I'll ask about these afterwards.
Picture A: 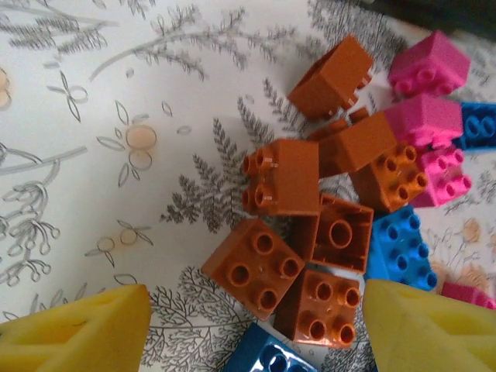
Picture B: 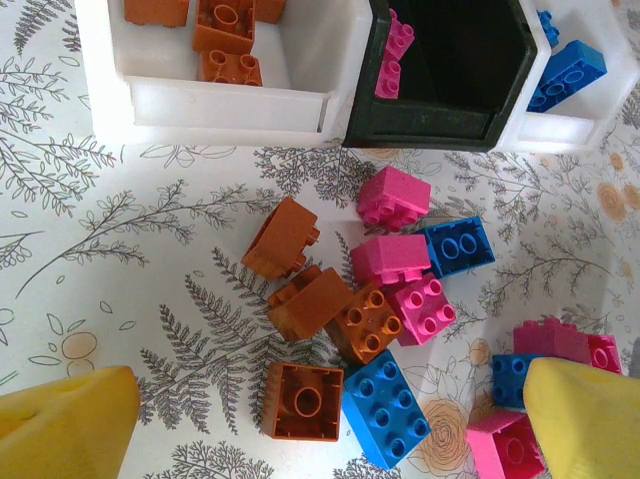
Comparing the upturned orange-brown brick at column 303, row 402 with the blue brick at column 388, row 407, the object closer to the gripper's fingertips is the upturned orange-brown brick.
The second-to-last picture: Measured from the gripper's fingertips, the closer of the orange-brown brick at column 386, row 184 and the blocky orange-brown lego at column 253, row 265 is the blocky orange-brown lego.
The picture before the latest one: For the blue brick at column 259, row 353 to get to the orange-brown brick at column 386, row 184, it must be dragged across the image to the right.
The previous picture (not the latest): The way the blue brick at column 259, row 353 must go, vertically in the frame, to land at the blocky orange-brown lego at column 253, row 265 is up.
